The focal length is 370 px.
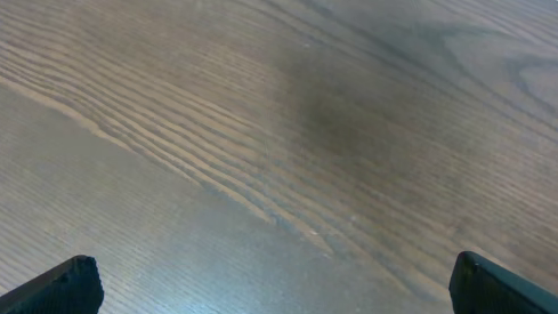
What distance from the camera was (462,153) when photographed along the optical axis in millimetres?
369

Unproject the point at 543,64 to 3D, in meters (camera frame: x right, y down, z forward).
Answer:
(0.280, -0.098, 0.395)

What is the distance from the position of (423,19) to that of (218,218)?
1.008 feet

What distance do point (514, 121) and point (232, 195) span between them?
292mm

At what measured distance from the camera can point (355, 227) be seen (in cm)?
35.1

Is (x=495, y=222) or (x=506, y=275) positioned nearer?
(x=506, y=275)

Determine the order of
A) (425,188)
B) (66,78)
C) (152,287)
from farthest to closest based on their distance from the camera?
(66,78) → (425,188) → (152,287)

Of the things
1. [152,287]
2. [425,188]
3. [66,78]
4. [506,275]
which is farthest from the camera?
[66,78]

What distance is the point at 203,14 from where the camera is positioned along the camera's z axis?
408 mm

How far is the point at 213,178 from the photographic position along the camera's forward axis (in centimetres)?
36.1

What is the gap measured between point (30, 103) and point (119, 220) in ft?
0.541

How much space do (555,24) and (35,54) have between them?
0.574 m

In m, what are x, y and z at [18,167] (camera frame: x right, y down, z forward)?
(-0.263, 0.010, 0.362)

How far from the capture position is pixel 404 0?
41.4 centimetres

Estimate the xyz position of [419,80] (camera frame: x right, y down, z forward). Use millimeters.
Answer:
(146, -80, 389)

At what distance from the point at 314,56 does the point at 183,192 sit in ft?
0.645

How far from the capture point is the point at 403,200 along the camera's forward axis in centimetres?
35.8

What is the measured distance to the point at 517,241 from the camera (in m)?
0.349

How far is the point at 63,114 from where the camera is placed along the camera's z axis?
37.7 cm

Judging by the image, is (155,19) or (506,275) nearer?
(506,275)

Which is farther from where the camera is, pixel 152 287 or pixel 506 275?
pixel 152 287

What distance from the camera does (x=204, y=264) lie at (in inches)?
13.45

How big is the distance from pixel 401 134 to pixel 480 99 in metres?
0.093
